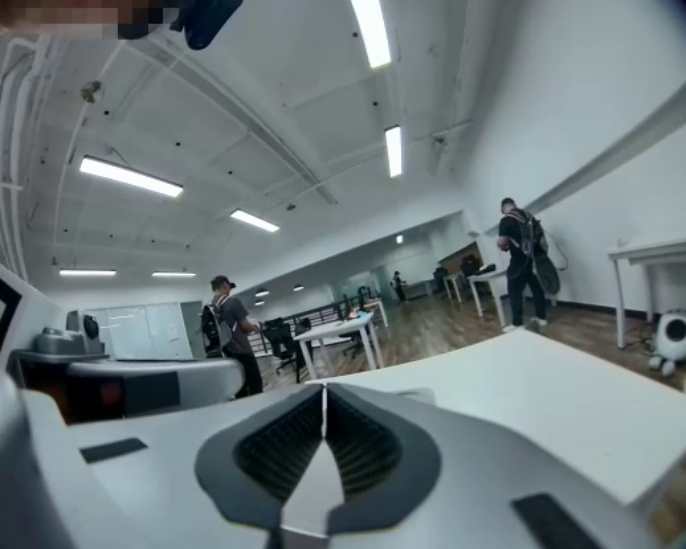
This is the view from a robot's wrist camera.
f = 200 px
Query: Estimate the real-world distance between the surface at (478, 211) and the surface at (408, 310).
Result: 2.93m
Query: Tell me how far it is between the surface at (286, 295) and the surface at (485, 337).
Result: 4.45m
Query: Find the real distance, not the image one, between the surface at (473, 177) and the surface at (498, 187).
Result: 0.71m
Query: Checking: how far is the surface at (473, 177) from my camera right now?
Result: 3.17m
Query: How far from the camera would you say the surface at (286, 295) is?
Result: 5.16m
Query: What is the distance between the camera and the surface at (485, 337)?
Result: 2.26m
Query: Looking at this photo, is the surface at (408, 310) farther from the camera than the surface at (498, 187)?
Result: yes
